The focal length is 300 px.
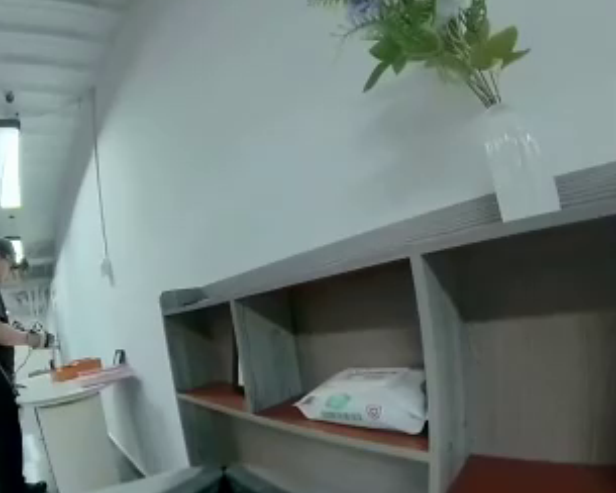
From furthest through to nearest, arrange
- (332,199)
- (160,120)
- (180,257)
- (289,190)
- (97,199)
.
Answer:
(97,199)
(160,120)
(180,257)
(289,190)
(332,199)

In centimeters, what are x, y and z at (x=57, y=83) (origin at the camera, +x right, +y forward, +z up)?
(-149.7, 149.4, 115.7)

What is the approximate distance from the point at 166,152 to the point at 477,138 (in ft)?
2.933

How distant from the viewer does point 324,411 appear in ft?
1.286

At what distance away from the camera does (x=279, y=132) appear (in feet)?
2.015

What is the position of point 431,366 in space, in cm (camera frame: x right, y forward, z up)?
(12.7, 29.2, -11.3)

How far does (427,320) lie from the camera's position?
300 mm

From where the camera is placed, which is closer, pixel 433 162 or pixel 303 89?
pixel 433 162

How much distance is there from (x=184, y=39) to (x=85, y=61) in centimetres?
121.1

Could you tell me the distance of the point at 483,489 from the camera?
0.903 ft

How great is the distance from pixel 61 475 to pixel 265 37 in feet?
5.348

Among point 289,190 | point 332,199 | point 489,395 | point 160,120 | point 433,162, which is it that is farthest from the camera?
point 160,120

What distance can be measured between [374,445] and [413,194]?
0.333 m

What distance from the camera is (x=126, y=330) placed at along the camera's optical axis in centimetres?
128.3

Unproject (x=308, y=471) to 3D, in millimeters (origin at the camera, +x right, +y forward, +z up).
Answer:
(24, 539, -463)

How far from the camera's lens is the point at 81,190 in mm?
1898

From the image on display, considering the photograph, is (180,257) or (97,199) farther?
(97,199)

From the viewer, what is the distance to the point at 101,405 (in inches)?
38.22

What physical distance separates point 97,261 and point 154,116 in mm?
1119

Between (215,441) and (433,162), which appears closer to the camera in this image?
(433,162)

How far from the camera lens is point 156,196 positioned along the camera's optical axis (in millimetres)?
1000

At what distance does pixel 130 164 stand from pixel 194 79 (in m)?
0.579

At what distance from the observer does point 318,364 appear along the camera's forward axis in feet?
1.779
